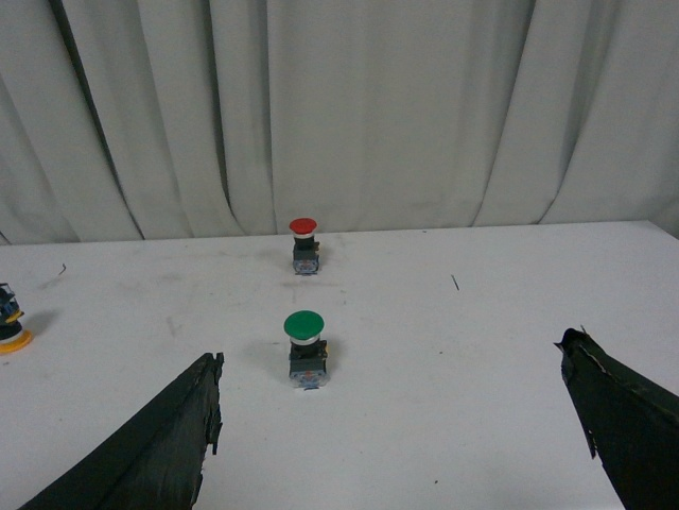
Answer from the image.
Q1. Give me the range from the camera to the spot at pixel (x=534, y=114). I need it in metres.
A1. Approx. 0.600 metres

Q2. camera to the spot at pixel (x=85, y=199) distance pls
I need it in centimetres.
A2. Approx. 66.2 centimetres

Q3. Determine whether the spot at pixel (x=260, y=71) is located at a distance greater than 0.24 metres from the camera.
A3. Yes

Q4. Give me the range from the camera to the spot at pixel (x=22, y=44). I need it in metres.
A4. Approx. 0.524 metres

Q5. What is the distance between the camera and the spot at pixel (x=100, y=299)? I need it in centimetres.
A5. Approx. 58.2 centimetres

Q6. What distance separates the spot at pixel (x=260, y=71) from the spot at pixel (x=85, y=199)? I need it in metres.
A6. Approx. 0.350 metres

